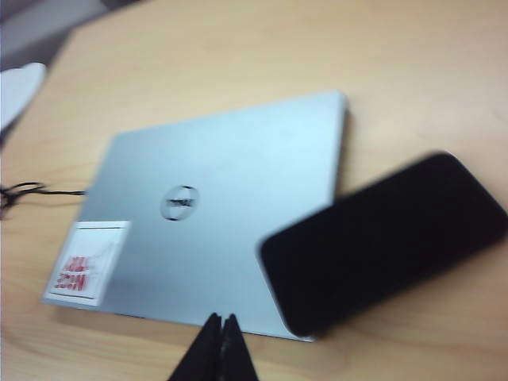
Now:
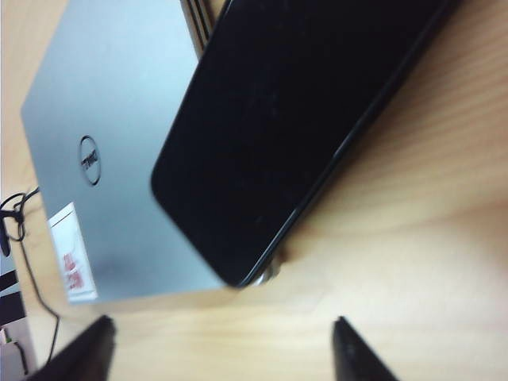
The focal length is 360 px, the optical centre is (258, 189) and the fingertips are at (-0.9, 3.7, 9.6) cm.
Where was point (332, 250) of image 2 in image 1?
[362, 342]
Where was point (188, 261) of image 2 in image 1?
[248, 306]
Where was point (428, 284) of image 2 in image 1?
out of view
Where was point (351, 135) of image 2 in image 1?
[412, 278]
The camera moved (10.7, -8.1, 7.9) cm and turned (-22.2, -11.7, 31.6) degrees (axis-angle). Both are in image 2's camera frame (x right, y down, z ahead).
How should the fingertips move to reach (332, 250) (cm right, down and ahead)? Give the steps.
Same point in image 1: (362, 342)
Lens distortion: small
Without the rotation = (362, 342) rotated by (22.2, 11.7, -31.6) degrees = (469, 108)
Shift in y = 108 - 250 = -142 px
Pixels from centre = 108 - 189 = -81 px
Depth = (focal length × move down - pixels from centre × move ahead) / shift = (360 × (-8.1) - (-81) × 7.9) / (-142) = (-2916 - (-639.9)) / (-142) = -2276.1 / (-142) = 16.0 cm
Right of the camera = (x - centre x) × depth / focal length = (332 - 258) × 16.0 / 360 = 3.3 cm
Down from the camera = (y - centre y) × depth / focal length = (250 - 189) × 16.0 / 360 = 2.7 cm
Offset = (right, down, depth) - fingertips = (3.3, 2.7, 16.0) - (-0.9, 3.7, 9.6) = (4.2, -1.0, 6.4) cm
If I closed now, would that point be between the fingertips? no
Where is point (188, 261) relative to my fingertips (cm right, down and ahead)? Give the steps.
Same point in image 1: (248, 306)
Lens distortion: small
Without the rotation = (248, 306) rotated by (22.2, 11.7, -31.6) degrees = (343, 138)
Shift in x = 343 - 188 = 155 px
Pixels from centre = 343 - 258 = 85 px
Depth = (focal length × move right - pixels from centre × move ahead) / shift = (360 × 10.7 - 85 × 7.9) / 155 = (3852 - 671.5) / 155 = 3180.5 / 155 = 20.5 cm
Right of the camera = (x - centre x) × depth / focal length = (188 - 258) × 20.5 / 360 = -4.0 cm
Down from the camera = (y - centre y) × depth / focal length = (261 - 189) × 20.5 / 360 = 4.1 cm
Offset = (right, down, depth) - fingertips = (-4.0, 4.1, 20.5) - (-0.9, 3.7, 9.6) = (-3.1, 0.4, 10.9) cm
If I closed now, would that point be between the fingertips? no
